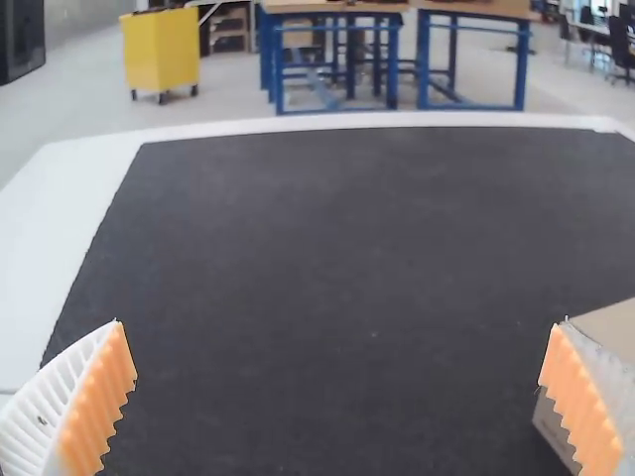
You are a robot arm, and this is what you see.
range to the point at (571, 355):
11 cm.
depth reading for the point at (341, 410):
37 cm.
distance camera to the point at (167, 72):
460 cm.
camera depth of the point at (460, 371):
41 cm.
depth to the point at (455, 129):
101 cm.
the point at (260, 293) depth:
50 cm.
est. distance the point at (422, 295) to the point at (260, 293):
15 cm.
